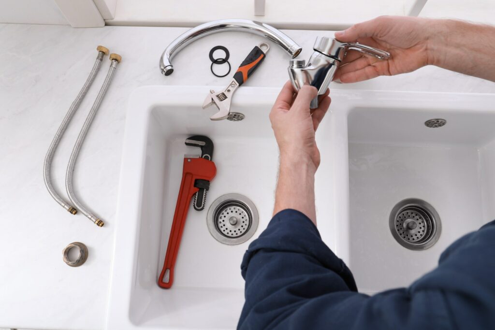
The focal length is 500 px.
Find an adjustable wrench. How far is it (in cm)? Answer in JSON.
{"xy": [187, 188], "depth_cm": 99.9}
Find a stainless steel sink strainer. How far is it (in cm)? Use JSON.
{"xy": [232, 219], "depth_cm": 99.8}
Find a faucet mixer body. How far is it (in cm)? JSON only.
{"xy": [325, 64], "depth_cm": 84.0}
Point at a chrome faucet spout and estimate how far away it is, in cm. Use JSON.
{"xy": [226, 27], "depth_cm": 102.9}
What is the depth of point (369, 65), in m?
0.92
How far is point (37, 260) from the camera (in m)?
0.95
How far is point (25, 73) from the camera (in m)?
1.05
